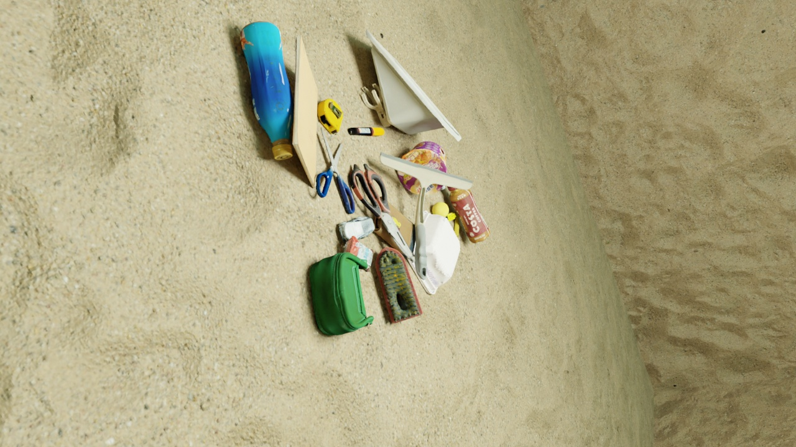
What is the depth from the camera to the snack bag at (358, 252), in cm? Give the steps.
Edges: (346, 242), (371, 262)
Real size parallel to the image plane ≈ 6.0 cm
Apparent size = sqrt((371 - 346)^2 + (262 - 242)^2) = 32 px
Focal length ≈ 570 px
Distance from the camera = focal length * real size / apparent size = 570 * 6.0 / 32 = 106.9 cm
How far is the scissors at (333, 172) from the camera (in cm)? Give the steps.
Edges: (318, 128), (352, 213)
Real size parallel to the image plane ≈ 16.9 cm
Apparent size = sqrt((352 - 318)^2 + (213 - 128)^2) = 92 px
Distance from the camera = focal length * real size / apparent size = 570 * 16.9 / 92 = 104.7 cm
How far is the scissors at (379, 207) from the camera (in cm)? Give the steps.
Edges: (352, 165), (414, 261)
Real size parallel to the image plane ≈ 22.9 cm
Apparent size = sqrt((414 - 352)^2 + (261 - 165)^2) = 114 px
Distance from the camera = focal length * real size / apparent size = 570 * 22.9 / 114 = 114.5 cm
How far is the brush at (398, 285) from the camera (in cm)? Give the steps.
Edges: (383, 248), (406, 319)
Real size parallel to the image plane ≈ 14.5 cm
Apparent size = sqrt((406 - 383)^2 + (319 - 248)^2) = 75 px
Distance from the camera = focal length * real size / apparent size = 570 * 14.5 / 75 = 110.2 cm
